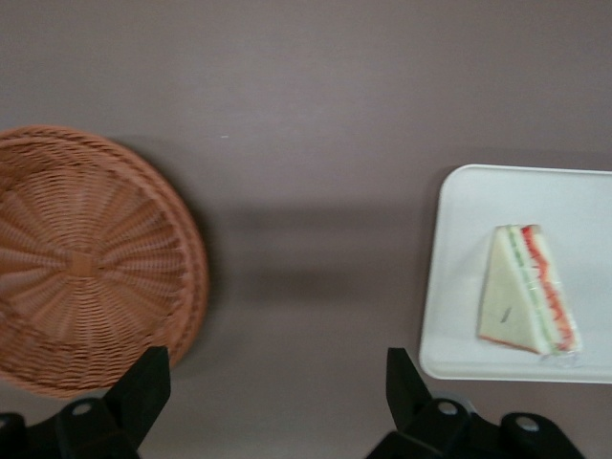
Are the camera and the spot at x=217, y=60 separated by more than 30 in?
nope

Can you tell how far the spot at x=276, y=426 is from the camera?
19.0 in

What's the distance from my viewpoint to the spot at x=15, y=204?
15.7 in

Say the depth of the spot at x=38, y=118.
15.5 in

between the spot at x=338, y=16 and the spot at x=437, y=365 which is further from camera
the spot at x=437, y=365

how far away is the spot at x=375, y=176 from the camera in this shot
16.4 in

From the spot at x=276, y=426, how far is the spot at x=15, y=204?
15.9 in

